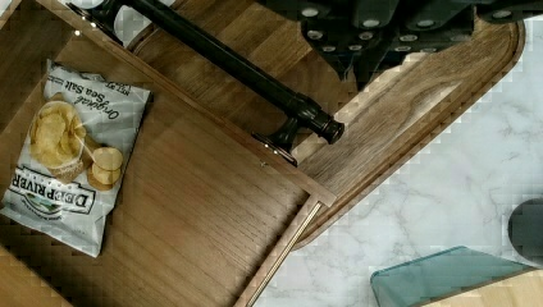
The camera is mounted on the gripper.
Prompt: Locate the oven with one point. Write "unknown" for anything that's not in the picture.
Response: unknown

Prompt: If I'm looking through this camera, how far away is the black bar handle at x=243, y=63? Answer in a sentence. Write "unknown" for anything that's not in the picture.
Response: The depth is 0.386 m.

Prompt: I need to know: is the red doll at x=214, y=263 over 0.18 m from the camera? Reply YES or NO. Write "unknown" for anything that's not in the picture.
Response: unknown

